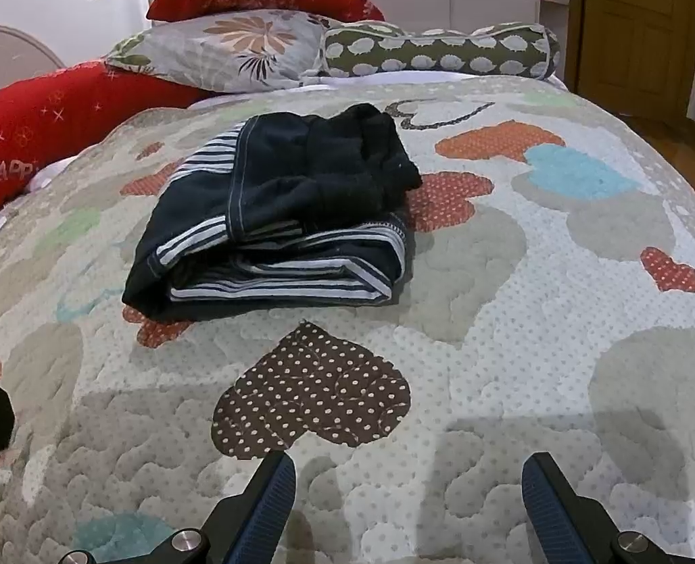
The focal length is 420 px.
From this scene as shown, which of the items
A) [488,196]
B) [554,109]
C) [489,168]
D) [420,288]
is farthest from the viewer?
[554,109]

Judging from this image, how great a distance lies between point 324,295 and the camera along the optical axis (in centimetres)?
19.6

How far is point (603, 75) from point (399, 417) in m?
2.940

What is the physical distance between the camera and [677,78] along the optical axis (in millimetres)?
1939

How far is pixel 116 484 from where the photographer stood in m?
0.138

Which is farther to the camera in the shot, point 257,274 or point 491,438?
point 257,274

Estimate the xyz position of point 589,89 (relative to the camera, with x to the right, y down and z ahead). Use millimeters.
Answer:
(1515, -1359, 2212)

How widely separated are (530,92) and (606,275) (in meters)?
0.426

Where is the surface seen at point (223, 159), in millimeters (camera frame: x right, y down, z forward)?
(-79, -79, 247)

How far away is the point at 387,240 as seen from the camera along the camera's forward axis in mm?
196

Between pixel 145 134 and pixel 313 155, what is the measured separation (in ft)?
1.640

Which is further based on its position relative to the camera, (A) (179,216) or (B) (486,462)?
(A) (179,216)

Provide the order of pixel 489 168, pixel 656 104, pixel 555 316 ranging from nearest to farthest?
pixel 555 316 → pixel 489 168 → pixel 656 104

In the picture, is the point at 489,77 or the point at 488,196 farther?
the point at 489,77

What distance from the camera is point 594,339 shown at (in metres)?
0.161

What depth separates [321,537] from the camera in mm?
113

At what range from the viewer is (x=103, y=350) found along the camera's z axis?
206 mm

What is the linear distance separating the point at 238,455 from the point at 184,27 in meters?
0.843

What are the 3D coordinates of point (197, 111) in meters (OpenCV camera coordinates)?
(-0.271, -0.307, 0.662)

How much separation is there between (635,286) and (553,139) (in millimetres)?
200

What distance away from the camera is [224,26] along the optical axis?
0.699 metres

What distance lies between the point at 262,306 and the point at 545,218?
179 mm

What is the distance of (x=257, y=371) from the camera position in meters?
0.175
